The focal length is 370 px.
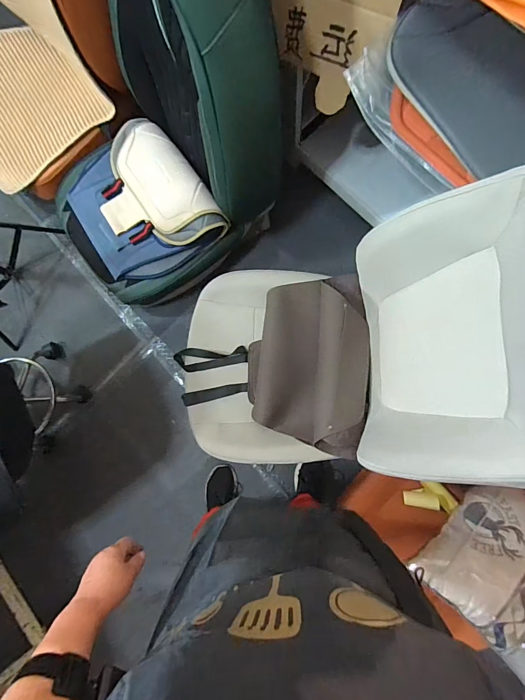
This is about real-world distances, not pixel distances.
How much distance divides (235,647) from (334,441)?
2.189 ft

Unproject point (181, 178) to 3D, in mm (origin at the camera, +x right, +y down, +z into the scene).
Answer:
(-232, -492, 1068)

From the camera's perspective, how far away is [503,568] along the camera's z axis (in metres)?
0.821

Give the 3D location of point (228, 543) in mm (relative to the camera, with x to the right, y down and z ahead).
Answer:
(-47, 266, 515)

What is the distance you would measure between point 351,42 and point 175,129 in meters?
0.537

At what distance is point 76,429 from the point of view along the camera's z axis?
1199 mm

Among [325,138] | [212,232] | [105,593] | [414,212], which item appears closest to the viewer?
[105,593]

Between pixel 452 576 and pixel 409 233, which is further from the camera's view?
pixel 452 576

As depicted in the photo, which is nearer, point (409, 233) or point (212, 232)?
point (409, 233)

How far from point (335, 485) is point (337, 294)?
0.598 metres

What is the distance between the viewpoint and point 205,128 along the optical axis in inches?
31.53

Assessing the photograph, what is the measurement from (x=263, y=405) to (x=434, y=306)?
1.484 ft

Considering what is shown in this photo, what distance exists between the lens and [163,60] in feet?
2.830

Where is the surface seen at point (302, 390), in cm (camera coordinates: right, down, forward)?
(9.9, 10.2, 94.0)

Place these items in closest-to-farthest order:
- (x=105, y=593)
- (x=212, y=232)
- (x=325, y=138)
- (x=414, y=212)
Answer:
(x=105, y=593)
(x=414, y=212)
(x=212, y=232)
(x=325, y=138)

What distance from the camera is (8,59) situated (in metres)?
1.195

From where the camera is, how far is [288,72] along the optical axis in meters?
0.959

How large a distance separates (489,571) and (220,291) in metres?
0.912

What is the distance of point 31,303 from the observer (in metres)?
1.307

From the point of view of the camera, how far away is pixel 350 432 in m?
0.879

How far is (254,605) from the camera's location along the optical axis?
291mm

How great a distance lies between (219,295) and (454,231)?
1.937 ft

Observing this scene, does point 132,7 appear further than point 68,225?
No
